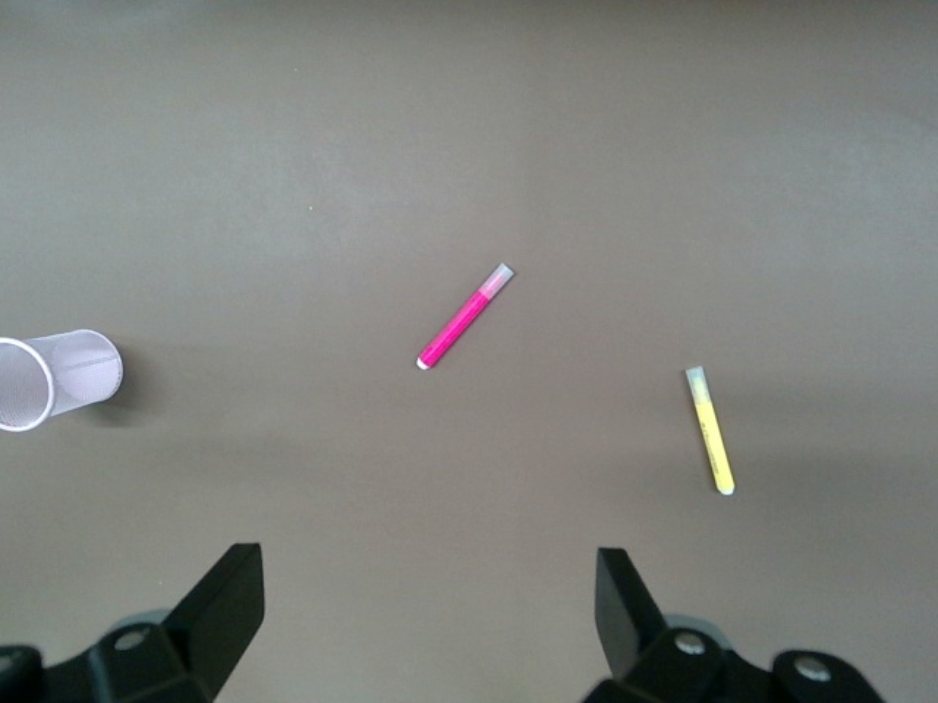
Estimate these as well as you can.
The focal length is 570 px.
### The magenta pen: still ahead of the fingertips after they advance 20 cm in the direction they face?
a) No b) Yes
b) Yes

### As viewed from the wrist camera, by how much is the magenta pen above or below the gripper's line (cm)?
1.8 cm up

